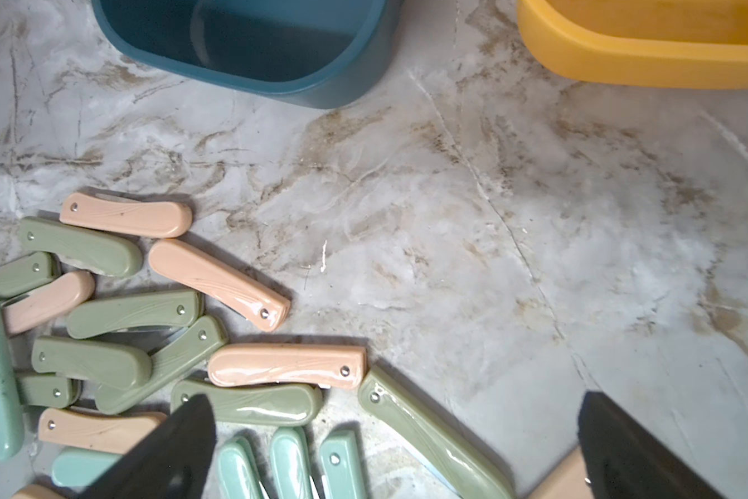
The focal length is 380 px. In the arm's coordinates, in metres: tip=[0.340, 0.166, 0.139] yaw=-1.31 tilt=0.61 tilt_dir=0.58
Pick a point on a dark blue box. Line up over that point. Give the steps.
Dark blue box: pixel (242, 81)
Going straight down, the gripper lands at: (446, 321)
Gap right in the image ≈ -0.087 m
Gap up in the image ≈ 0.110 m
Image right, in the arm's axes = (cos(yaw), sin(yaw)) = (cos(-1.31), sin(-1.31)) = (0.258, -0.966)
Image up, in the arm's axes = (-sin(yaw), cos(yaw)) = (0.966, 0.258)
Move = gap right * image right + gap up * image up = -0.087 * (0.258, -0.966) + 0.110 * (0.966, 0.258) = (0.084, 0.112) m
Target = tip + move = (0.340, 0.166) + (0.084, 0.112) = (0.424, 0.278) m
Distance to move = sqrt(0.084^2 + 0.112^2) = 0.140 m
Already lined up (within 0.02 m)? 0.140 >= 0.02, so no
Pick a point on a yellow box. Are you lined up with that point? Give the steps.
Yellow box: pixel (625, 58)
Going straight down, the gripper lands at: (446, 321)
Gap right in the image ≈ 0.076 m
Gap up in the image ≈ 0.108 m
Image right, in the arm's axes = (cos(yaw), sin(yaw)) = (cos(-1.31), sin(-1.31)) = (0.258, -0.966)
Image up, in the arm's axes = (-sin(yaw), cos(yaw)) = (0.966, 0.258)
Move = gap right * image right + gap up * image up = 0.076 * (0.258, -0.966) + 0.108 * (0.966, 0.258) = (0.124, -0.046) m
Target = tip + move = (0.340, 0.166) + (0.124, -0.046) = (0.464, 0.120) m
Distance to move = sqrt(0.124^2 + (-0.046)^2) = 0.132 m
Lined up (within 0.02 m)? 0.132 >= 0.02, so no
